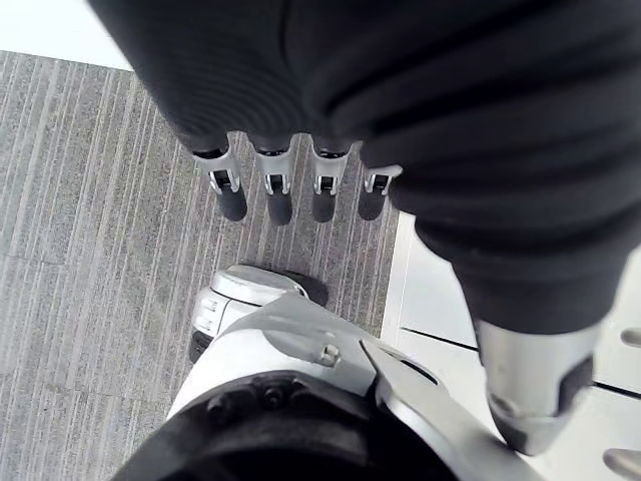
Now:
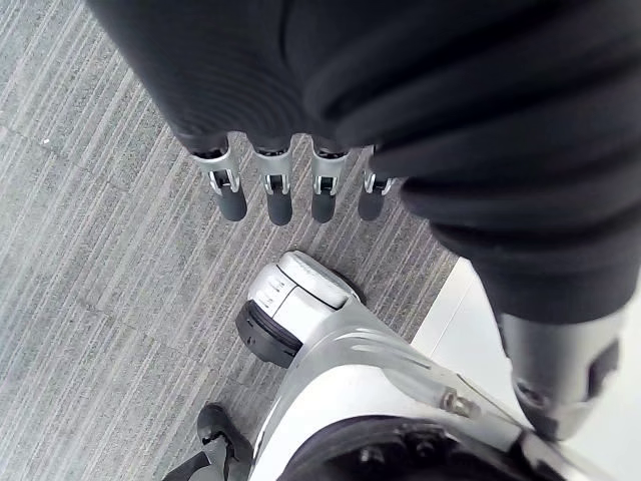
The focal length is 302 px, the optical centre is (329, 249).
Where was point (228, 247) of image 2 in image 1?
[178, 283]
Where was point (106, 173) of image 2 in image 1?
[38, 254]
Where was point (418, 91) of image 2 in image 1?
on the gripper
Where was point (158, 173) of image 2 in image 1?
[88, 237]
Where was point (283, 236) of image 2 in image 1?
[228, 256]
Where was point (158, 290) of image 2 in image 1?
[122, 349]
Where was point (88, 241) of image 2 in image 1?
[39, 324]
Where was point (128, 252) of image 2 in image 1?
[81, 321]
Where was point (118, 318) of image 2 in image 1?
[91, 390]
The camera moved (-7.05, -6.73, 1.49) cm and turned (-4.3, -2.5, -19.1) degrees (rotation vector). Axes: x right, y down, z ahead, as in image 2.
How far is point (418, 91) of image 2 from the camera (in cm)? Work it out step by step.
Match in image 1: it moves with the camera, so can't triangulate
Estimated depth ≈ 5.8 cm
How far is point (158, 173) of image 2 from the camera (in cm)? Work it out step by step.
Match in image 1: (88, 237)
Lens distortion: small
With the camera's turn undone = (88, 237) rotated by (4.3, 2.5, 19.1) degrees = (126, 140)
Parallax in y = 140 − 173 = -33 px
Pixels from centre = 140 − 249 = -109 px
Depth = (focal length × move down − pixels from centre × move ahead) ÷ parallax = (302 × (-6.73) − (-109) × 1.49) ÷ (-33) = (-2032.46 − (-162.41)) ÷ (-33) = -1870.05 ÷ (-33) = 56.7 cm
